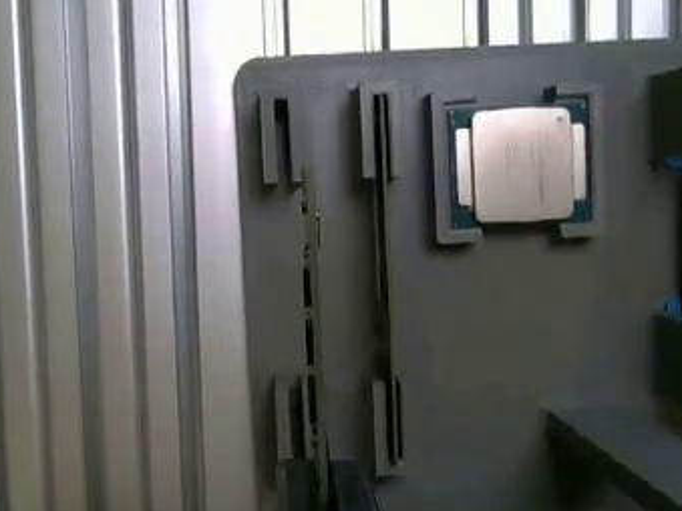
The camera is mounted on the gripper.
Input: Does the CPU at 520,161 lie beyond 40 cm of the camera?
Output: nope
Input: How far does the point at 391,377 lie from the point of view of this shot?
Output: The depth is 30.2 cm.
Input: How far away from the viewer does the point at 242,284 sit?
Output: It's roughly 31.3 cm from the lens.
